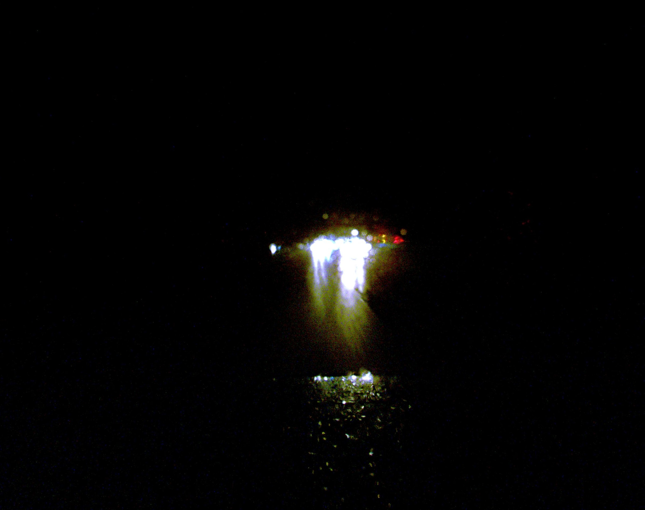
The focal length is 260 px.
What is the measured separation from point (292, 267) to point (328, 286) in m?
7.25

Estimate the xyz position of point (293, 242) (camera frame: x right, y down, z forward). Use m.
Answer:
(-5.71, -2.59, 51.97)

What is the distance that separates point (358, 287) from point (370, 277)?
9.26 ft

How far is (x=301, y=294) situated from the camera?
26.8 ft

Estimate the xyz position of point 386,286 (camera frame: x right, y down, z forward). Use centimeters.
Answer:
(222, 110, 933)

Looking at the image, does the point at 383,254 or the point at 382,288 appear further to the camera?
the point at 383,254

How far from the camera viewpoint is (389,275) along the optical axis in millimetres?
12080

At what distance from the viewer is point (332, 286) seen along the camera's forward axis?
948 cm

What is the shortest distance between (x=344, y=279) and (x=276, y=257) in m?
16.7

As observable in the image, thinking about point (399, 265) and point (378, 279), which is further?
point (399, 265)

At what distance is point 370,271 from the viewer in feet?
44.7

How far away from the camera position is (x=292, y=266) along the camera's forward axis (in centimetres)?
1678

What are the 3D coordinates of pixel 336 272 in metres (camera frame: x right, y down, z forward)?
(0.70, 0.90, 13.75)

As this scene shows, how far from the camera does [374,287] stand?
30.0 feet

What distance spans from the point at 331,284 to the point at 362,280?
164 centimetres

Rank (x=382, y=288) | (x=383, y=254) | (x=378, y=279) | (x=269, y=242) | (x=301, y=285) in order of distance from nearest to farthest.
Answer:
(x=382, y=288) → (x=301, y=285) → (x=378, y=279) → (x=383, y=254) → (x=269, y=242)

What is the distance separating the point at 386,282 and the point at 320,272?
4155 mm

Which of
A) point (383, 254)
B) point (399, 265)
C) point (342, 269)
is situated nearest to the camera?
point (342, 269)

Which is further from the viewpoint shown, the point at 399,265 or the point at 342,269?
the point at 399,265

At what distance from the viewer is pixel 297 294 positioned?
816 centimetres

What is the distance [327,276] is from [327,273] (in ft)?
4.03

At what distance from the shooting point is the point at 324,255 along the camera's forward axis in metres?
27.4

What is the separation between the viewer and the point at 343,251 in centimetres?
2602
